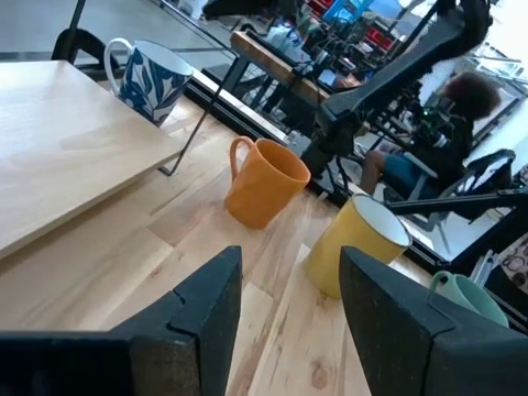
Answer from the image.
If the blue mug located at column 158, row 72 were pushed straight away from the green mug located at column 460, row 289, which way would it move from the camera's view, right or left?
left
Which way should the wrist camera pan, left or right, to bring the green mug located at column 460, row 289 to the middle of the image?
right
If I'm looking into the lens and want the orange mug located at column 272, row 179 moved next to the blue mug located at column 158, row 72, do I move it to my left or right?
right
